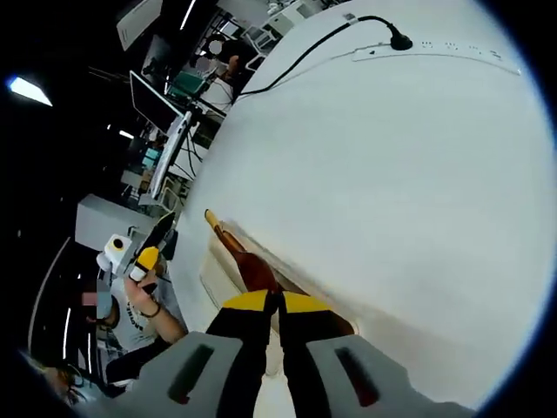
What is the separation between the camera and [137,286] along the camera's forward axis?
26.9cm

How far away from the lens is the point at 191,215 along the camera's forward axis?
1.453 feet

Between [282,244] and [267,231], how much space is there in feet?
0.100

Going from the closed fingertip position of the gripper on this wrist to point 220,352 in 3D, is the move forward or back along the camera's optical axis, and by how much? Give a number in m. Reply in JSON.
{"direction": "back", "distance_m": 0.081}

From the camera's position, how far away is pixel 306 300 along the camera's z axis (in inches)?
3.62

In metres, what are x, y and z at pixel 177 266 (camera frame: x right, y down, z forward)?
(-0.257, 0.151, 0.417)

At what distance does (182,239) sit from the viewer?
44.5 centimetres

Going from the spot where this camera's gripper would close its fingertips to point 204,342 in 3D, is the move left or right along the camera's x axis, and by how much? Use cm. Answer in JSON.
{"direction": "left", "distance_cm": 3.8}

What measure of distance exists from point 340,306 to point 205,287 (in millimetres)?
236

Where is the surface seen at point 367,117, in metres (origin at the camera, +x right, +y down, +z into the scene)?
(0.099, -0.099, 0.164)

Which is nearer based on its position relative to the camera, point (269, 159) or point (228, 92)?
point (269, 159)

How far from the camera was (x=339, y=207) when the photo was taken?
16.0cm

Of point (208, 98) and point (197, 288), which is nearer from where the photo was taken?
point (197, 288)

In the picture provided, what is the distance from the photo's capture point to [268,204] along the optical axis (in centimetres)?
23.2

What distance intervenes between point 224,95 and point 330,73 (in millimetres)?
1849

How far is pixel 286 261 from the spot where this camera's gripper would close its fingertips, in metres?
0.054

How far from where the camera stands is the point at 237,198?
0.963ft

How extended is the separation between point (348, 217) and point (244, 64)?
7.035 ft

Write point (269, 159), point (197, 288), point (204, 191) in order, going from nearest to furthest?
point (269, 159) < point (197, 288) < point (204, 191)

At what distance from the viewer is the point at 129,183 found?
13.693ft

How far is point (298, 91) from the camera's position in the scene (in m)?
0.279

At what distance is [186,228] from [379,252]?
0.442m

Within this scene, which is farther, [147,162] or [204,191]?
[147,162]

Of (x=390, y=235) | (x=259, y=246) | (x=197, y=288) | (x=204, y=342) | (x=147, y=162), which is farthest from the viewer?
(x=147, y=162)

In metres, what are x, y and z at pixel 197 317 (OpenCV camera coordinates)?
(-0.143, 0.200, 0.272)

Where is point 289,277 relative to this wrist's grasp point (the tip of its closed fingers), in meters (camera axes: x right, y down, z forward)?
(0.002, 0.012, 0.044)

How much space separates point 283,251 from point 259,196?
9.3cm
